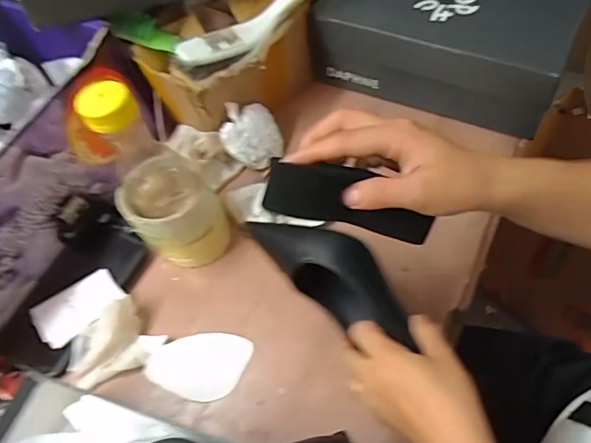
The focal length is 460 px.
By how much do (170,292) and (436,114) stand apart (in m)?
0.39

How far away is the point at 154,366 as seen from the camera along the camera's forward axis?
44.9 centimetres

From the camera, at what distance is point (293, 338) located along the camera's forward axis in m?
0.44

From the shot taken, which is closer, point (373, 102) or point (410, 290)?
point (410, 290)

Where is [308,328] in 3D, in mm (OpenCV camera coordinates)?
(15, 109, 444)

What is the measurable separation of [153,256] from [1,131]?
181 millimetres

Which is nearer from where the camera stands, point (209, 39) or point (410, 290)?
point (410, 290)

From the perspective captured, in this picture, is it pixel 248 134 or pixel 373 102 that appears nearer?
pixel 248 134

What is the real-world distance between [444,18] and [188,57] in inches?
11.50

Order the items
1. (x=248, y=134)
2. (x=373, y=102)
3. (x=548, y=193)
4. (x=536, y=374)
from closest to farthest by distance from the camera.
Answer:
1. (x=548, y=193)
2. (x=536, y=374)
3. (x=248, y=134)
4. (x=373, y=102)

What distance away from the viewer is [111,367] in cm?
45.3

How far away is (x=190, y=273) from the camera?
0.52m

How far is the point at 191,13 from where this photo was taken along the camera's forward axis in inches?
23.54

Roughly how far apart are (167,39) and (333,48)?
7.66 inches

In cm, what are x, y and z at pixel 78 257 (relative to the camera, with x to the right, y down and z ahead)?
(-24.5, 4.8, 56.1)

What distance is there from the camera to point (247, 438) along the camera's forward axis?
395 mm

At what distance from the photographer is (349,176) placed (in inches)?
11.99

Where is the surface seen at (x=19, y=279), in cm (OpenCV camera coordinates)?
(-27.8, 6.6, 50.4)

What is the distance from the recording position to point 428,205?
0.964 feet

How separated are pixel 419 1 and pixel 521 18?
0.16 meters

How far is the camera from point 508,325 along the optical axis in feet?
3.81

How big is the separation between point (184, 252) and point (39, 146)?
16.2cm

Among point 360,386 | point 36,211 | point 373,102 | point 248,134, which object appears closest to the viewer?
point 360,386
